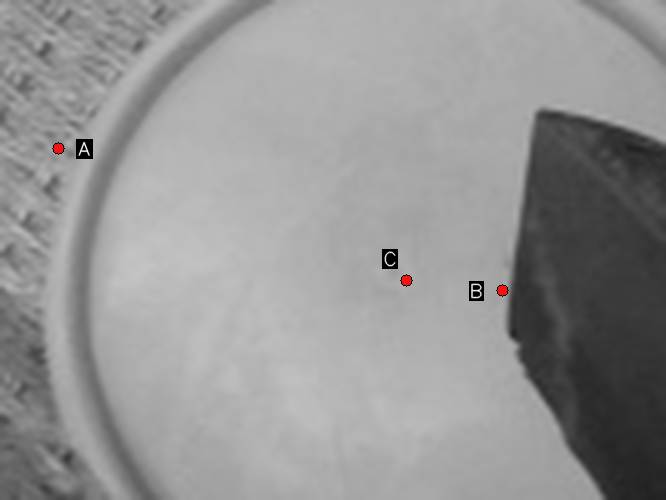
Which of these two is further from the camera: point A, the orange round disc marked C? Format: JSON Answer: {"answer": "point A"}
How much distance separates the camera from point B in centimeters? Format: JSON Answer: {"answer_cm": 22.4}
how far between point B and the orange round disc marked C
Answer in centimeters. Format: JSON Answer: {"answer_cm": 1.9}
